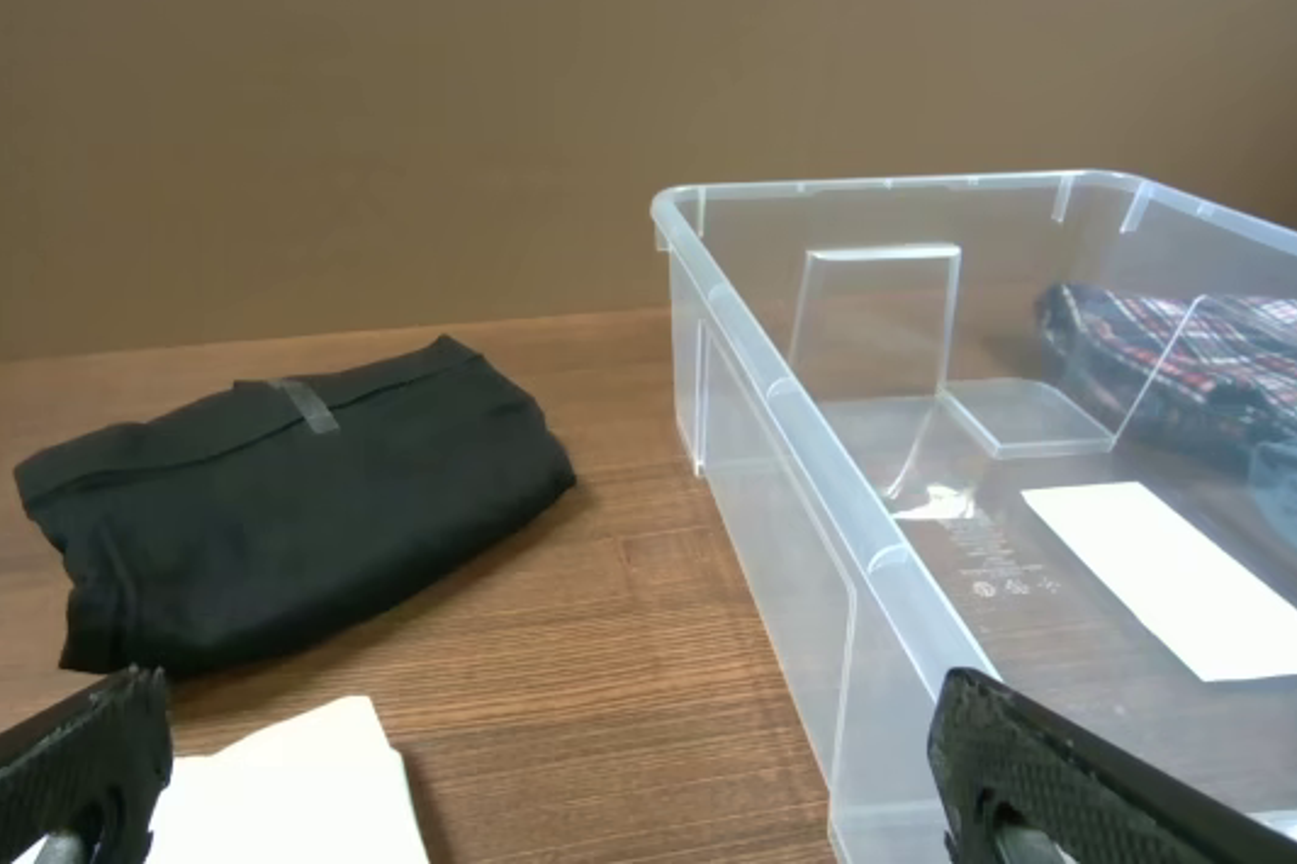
**Is the container @ [969, 339]'s pixel x-coordinate greater than half the image width?
Options: no | yes**
yes

**Which way should the gripper drift, right or left, to steer clear of the black garment @ [249, 524]?
Options: left | right**
right

**Which way must the camera pan, right or left, for the black garment @ [249, 524] to arrive at the middle of the frame?
Options: left | right**
left

